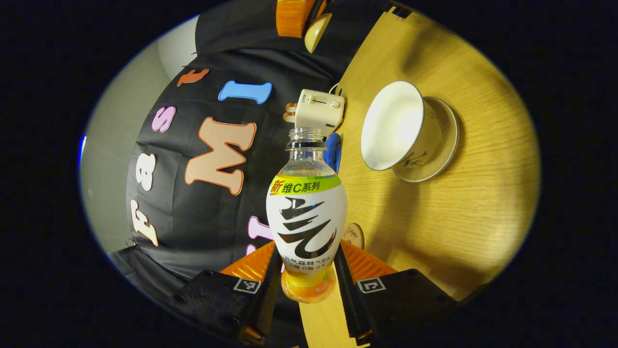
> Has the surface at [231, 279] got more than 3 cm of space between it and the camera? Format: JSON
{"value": true}
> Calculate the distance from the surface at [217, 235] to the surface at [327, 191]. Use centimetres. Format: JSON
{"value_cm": 70.4}
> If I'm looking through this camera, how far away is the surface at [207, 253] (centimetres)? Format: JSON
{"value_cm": 54.1}
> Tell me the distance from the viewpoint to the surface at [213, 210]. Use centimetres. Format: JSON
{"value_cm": 58.4}
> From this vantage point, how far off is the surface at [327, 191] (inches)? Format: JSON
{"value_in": 3.6}
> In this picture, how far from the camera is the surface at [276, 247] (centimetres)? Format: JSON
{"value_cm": 11.7}
